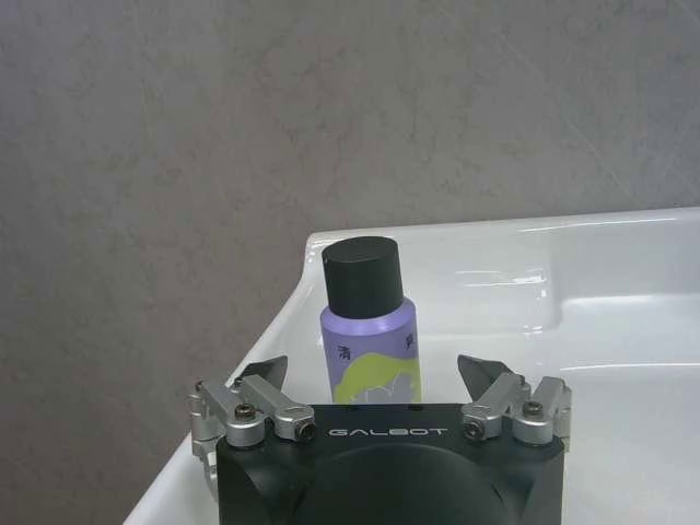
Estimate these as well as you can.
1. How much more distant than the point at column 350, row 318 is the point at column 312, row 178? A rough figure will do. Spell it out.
Twenty-two centimetres.
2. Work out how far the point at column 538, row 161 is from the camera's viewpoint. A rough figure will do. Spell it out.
Thirty-six centimetres.
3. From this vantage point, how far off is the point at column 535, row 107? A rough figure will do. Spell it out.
Thirty-five centimetres.
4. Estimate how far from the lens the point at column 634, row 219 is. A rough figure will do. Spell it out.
Thirty-four centimetres.
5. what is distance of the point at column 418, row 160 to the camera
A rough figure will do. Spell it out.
Thirty-eight centimetres.
